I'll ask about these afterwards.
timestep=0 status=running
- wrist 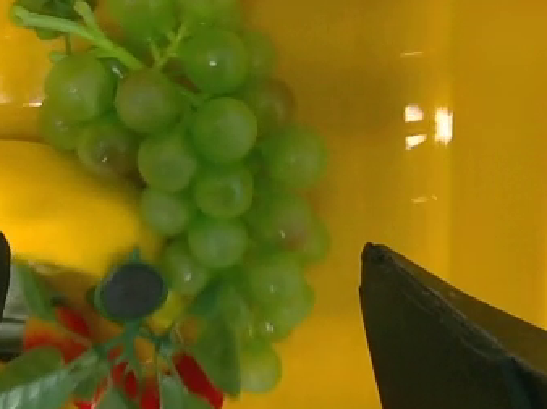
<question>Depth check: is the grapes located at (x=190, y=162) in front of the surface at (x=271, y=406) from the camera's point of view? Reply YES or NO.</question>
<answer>YES.</answer>
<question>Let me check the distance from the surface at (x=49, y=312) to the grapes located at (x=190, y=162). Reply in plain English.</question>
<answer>About 7 cm, straight-line.</answer>
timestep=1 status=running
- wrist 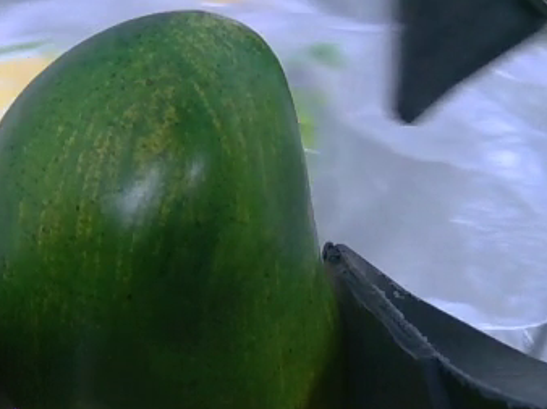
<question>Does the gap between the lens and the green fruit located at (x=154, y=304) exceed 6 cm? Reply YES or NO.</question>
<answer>YES.</answer>
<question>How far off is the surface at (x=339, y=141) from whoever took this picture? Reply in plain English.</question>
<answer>The camera is 47 cm from the surface at (x=339, y=141).</answer>
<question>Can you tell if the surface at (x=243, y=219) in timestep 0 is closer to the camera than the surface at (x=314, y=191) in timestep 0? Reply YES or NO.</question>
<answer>YES.</answer>
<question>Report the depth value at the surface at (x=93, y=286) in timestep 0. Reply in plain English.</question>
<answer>Close to 20 cm.</answer>
